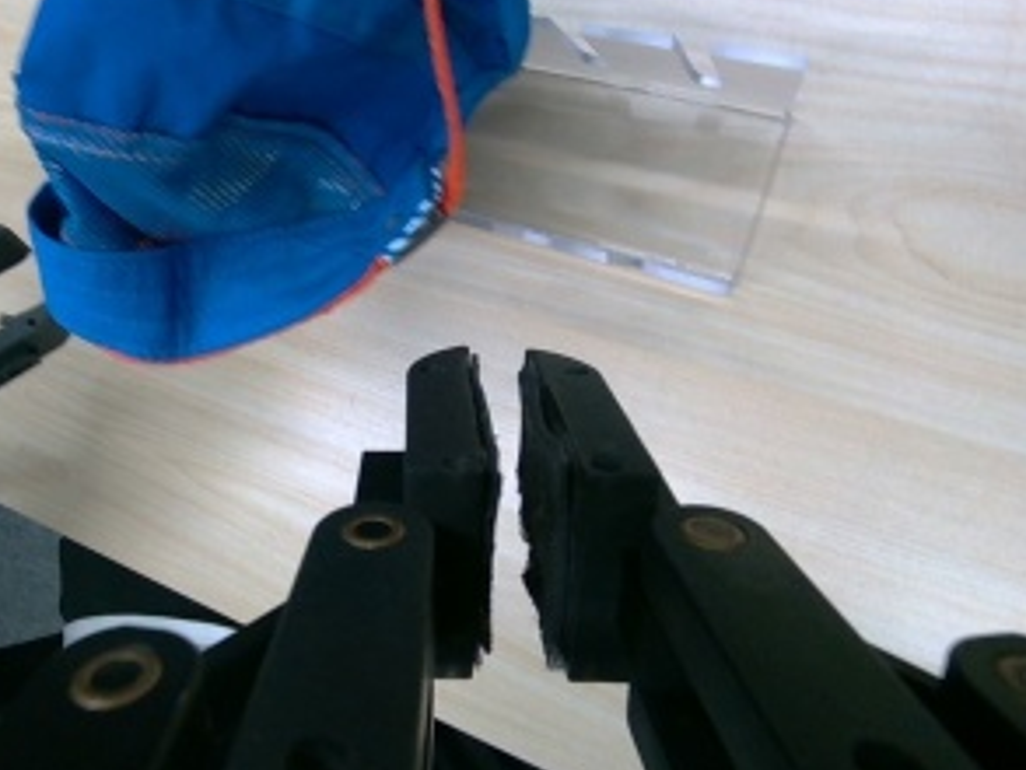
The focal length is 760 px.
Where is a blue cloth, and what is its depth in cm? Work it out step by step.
Location: (232, 120)
Endpoints: (36, 152), (446, 152)
Apparent span = 446 - 36 = 410 px
Actual span ~ 9.8 cm
Distance from the camera = focal length * actual span / apparent span = 760 * 9.8 / 410 = 18.2 cm
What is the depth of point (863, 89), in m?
0.257
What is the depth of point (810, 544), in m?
0.279
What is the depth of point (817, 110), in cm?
26.2
